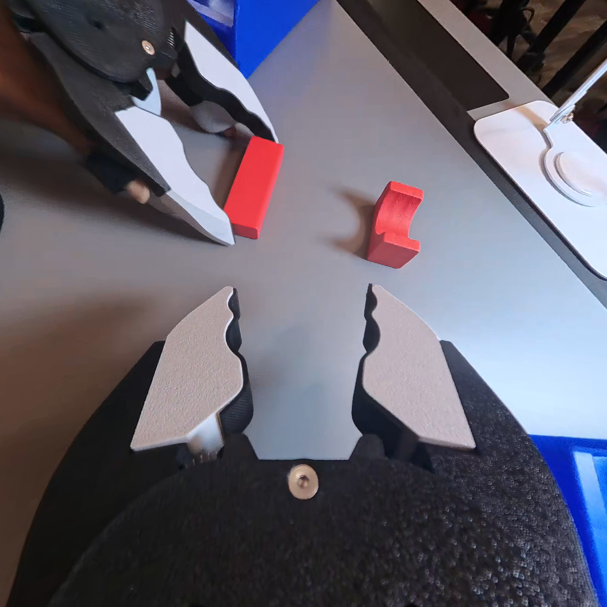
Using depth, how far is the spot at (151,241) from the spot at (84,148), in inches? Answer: 2.5 inches
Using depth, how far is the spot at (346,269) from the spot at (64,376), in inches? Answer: 7.9 inches
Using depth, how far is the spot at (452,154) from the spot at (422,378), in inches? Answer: 11.8 inches
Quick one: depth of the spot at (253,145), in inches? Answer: 8.4 inches
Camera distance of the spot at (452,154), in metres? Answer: 0.277 metres
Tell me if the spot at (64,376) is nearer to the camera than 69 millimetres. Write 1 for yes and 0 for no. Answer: 0
